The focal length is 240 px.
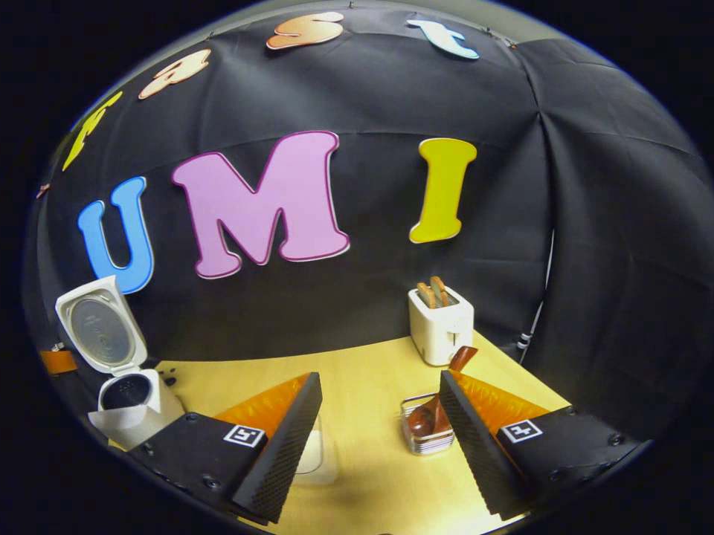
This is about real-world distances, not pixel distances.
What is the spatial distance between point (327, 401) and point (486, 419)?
19.46 inches

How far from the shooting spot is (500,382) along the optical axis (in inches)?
16.11

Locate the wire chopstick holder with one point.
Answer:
(428, 438)

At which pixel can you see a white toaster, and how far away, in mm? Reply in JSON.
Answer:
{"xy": [440, 324], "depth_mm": 493}

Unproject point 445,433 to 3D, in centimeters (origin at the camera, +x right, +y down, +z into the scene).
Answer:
(12.4, 27.5, 25.3)

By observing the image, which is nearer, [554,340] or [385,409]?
[385,409]

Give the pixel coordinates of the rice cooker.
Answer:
(132, 401)

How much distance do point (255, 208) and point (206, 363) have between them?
60.6 centimetres

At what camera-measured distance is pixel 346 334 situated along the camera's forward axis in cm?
65.5

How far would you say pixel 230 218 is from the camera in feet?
1.436

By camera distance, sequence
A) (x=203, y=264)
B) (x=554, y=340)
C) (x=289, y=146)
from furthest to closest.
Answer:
(x=554, y=340)
(x=203, y=264)
(x=289, y=146)

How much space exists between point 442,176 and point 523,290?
1.537 feet

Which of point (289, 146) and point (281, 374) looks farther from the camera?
point (281, 374)

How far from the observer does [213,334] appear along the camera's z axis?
566 millimetres

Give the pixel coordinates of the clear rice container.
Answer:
[309, 453]

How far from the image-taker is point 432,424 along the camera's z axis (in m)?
0.274

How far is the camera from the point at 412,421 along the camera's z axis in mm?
301

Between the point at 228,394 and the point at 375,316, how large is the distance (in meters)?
0.485

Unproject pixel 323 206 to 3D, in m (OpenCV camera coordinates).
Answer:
(-0.070, -0.141, 0.477)

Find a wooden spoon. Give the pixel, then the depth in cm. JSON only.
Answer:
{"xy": [433, 406], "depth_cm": 30.4}

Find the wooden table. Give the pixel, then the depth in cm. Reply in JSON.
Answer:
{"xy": [355, 379], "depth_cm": 53.9}

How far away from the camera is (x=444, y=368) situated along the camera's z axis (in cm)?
51.8

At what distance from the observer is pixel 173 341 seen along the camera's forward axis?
1.781ft
